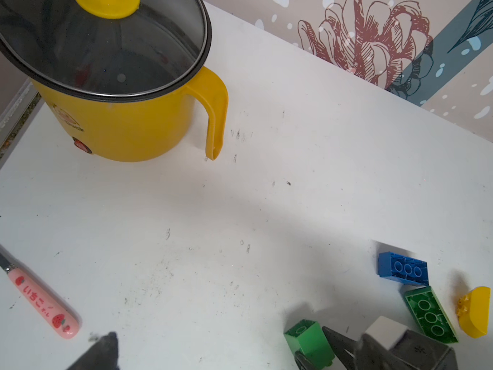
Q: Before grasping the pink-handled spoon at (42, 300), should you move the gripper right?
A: No
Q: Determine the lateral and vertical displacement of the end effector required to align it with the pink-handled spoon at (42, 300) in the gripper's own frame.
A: 17.9cm left, then 8.4cm down
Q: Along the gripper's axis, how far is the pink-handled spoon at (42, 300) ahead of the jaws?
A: 10.2cm
